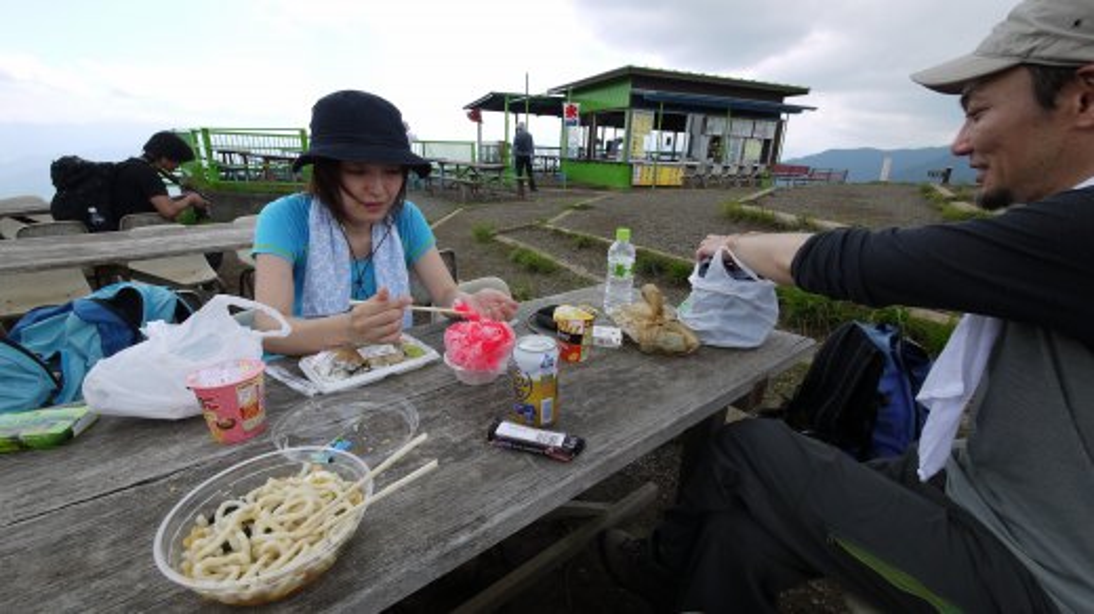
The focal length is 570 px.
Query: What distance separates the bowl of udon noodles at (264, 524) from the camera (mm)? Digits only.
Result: 459
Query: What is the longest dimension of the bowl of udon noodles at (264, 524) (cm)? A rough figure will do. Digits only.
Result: 18
